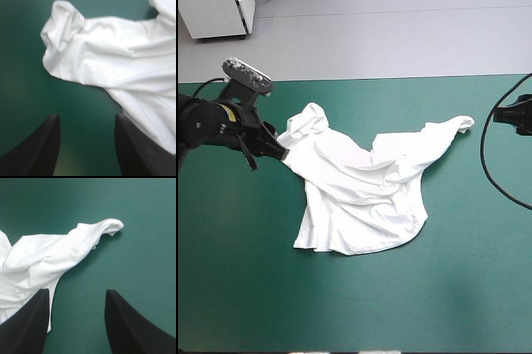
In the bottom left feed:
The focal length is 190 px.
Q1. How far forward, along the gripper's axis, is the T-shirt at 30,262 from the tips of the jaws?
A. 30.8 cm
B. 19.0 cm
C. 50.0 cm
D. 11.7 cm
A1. A

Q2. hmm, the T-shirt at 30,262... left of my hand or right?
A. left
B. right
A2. A

